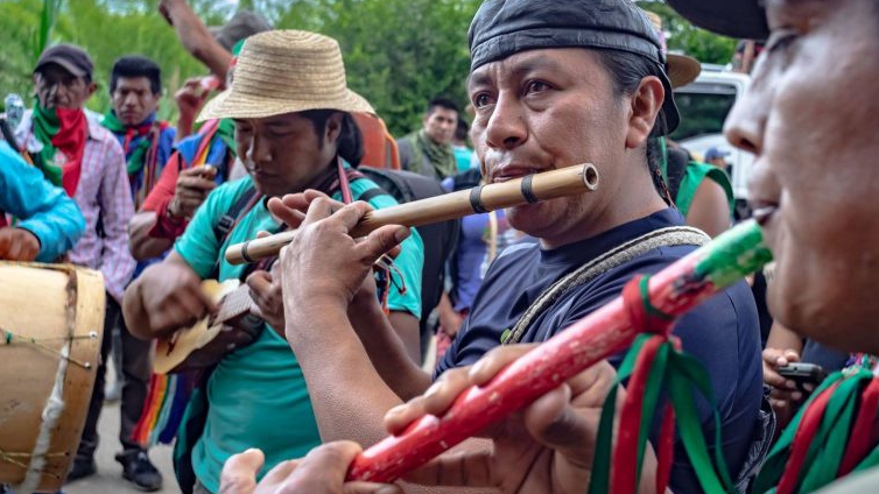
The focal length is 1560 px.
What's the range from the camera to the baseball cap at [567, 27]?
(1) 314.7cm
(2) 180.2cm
2
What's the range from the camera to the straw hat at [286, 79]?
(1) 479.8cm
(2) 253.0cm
2
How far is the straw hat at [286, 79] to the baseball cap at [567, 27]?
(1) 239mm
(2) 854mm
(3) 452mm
2
